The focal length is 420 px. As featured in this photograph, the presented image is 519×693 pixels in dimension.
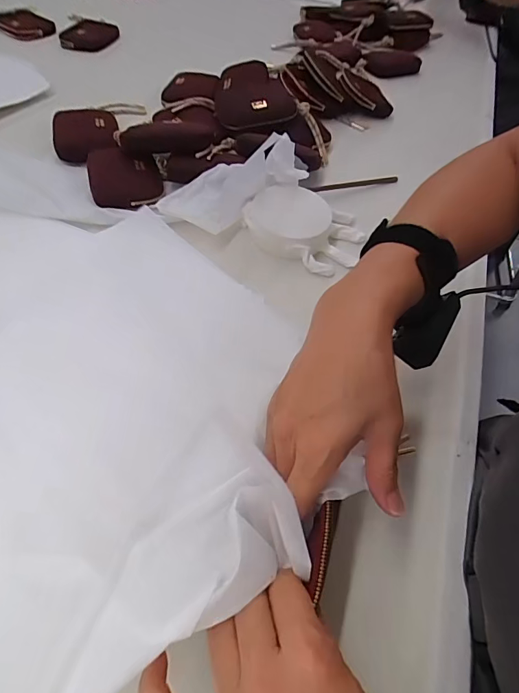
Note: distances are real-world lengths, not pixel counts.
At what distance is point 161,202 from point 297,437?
1.171ft

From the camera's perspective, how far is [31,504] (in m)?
0.282

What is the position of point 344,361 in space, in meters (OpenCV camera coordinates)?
(0.051, 0.008, 0.244)

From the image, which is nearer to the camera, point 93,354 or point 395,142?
point 93,354

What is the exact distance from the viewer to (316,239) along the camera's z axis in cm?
45.3

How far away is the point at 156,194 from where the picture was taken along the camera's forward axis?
511 millimetres

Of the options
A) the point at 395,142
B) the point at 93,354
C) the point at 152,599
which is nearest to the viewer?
the point at 152,599

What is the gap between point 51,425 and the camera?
32.3 centimetres

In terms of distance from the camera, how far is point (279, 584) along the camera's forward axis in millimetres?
230

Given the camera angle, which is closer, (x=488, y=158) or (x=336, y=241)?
(x=488, y=158)

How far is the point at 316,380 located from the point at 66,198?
401mm

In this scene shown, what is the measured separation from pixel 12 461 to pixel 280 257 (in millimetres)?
316

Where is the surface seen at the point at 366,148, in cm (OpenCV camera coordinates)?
(18.8, -34.7, 70.1)

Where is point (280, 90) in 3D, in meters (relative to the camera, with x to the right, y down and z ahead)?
(0.034, -0.404, 0.634)

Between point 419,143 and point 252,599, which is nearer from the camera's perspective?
point 252,599

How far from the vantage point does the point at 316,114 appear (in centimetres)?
63.5

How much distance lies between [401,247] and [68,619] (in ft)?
0.932

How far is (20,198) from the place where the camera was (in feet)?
1.579

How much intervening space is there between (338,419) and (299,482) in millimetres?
43

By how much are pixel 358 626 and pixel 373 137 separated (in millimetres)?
692

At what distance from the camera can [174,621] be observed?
0.668ft

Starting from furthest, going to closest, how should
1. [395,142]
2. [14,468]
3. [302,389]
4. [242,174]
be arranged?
[395,142] > [242,174] > [14,468] > [302,389]

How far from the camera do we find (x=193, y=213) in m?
0.484
